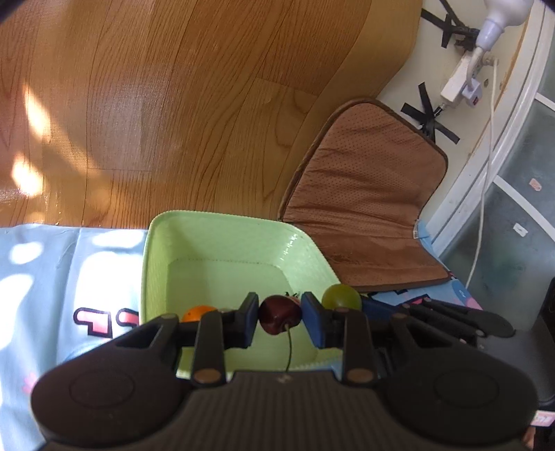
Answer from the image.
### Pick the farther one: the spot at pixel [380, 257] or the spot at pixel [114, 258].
The spot at pixel [380, 257] is the more distant one.

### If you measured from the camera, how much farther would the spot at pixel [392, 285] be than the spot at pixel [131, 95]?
Around 5.9 in deeper.

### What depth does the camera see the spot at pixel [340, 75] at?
Estimated at 10.5 in.

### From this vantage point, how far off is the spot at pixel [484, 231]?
It's roughly 20.6 in from the lens.

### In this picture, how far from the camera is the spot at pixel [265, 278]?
Close to 11.3 in.

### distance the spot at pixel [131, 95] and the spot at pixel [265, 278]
That's roughly 9.9 in.

